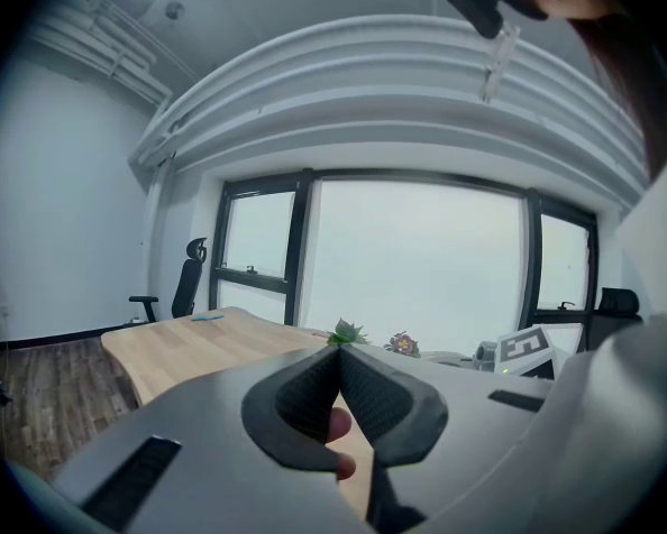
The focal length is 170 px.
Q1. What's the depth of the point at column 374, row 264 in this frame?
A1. 1089 millimeters.

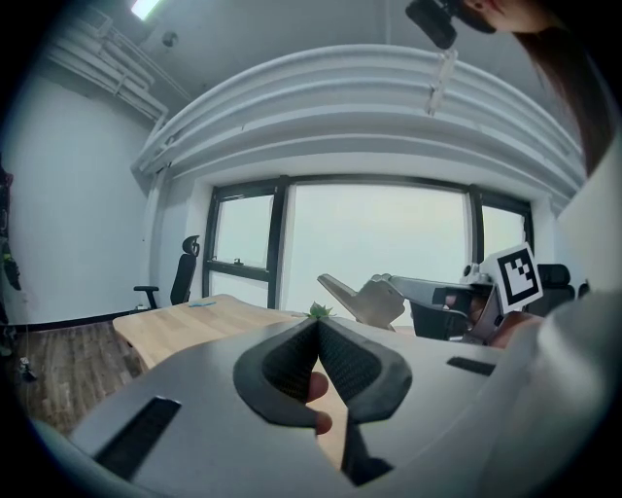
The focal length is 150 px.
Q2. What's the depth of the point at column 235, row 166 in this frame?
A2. 1042 millimeters.

